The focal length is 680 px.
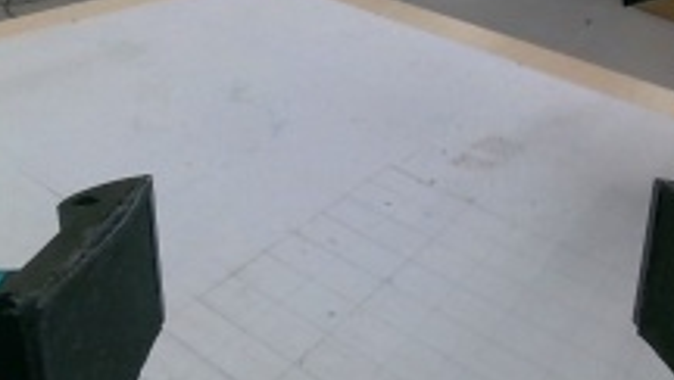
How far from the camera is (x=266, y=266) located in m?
0.277

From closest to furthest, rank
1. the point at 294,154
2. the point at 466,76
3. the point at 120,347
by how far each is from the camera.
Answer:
the point at 120,347 < the point at 294,154 < the point at 466,76

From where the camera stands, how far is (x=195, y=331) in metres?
0.243

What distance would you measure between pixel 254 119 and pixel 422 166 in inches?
3.84

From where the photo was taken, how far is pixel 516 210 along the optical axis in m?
0.333

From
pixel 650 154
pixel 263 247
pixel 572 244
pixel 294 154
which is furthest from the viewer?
pixel 650 154

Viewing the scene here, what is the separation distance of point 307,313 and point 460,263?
76 mm

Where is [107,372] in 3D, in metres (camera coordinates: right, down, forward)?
(-0.028, 0.022, 0.083)

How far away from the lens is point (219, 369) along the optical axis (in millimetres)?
230

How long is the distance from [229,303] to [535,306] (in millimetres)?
123

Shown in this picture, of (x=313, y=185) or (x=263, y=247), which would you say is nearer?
(x=263, y=247)

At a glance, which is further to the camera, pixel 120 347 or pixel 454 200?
pixel 454 200

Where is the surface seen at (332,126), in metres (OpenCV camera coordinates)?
(-0.003, -0.036, 0.385)

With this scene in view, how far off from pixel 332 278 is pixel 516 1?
2.768 metres

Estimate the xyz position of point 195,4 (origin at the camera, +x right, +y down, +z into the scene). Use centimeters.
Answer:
(-11.1, -14.5, 52.5)

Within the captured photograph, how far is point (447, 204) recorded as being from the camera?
1.087 ft

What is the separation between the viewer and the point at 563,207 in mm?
342

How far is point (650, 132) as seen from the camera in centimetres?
42.6

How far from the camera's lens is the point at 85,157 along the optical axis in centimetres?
32.9

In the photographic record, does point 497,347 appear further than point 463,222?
No

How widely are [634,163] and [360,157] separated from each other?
6.36 inches

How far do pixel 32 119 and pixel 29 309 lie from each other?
0.318 metres

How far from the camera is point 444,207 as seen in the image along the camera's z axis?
32.9cm
